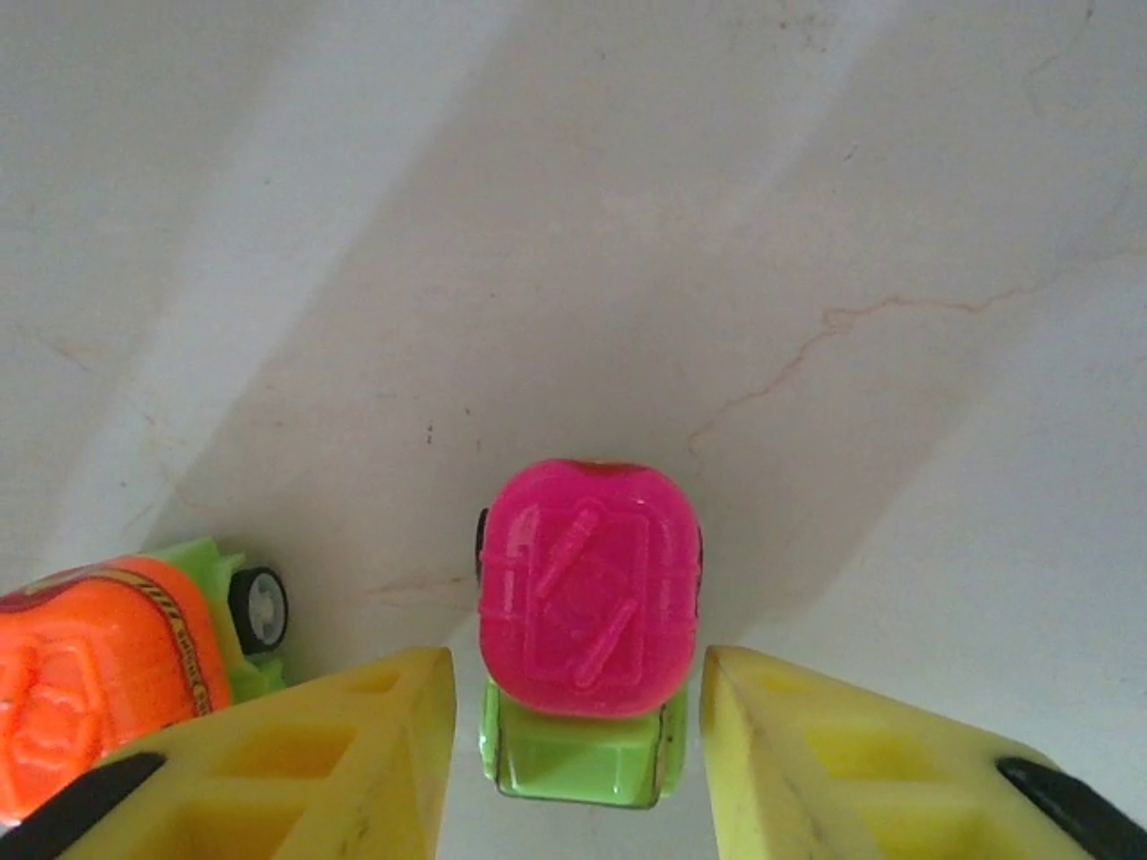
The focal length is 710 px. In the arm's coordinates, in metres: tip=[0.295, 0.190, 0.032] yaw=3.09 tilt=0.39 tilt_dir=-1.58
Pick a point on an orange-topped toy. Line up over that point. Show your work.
Orange-topped toy: pixel (90, 672)
Where the gripper would land: (580, 681)
Gap right in the picture ~ -0.054 m
Gap up in the picture ~ 0.007 m
Picture right, in the arm's axes = (cos(yaw), sin(yaw)) = (cos(3.09), sin(3.09)) = (-0.999, 0.052)
Picture up, in the arm's axes = (-sin(yaw), cos(yaw)) = (-0.052, -0.999)
Move = gap right * picture right + gap up * picture up = -0.054 * (-0.999, 0.052) + 0.007 * (-0.052, -0.999) = (0.054, -0.010) m
Goal = tip + move = (0.295, 0.190) + (0.054, -0.010) = (0.349, 0.180) m
Distance to move = sqrt(0.054**2 + (-0.010)**2) = 0.055 m
Lined up already (within 0.02 m)? 0.055 >= 0.02, so no
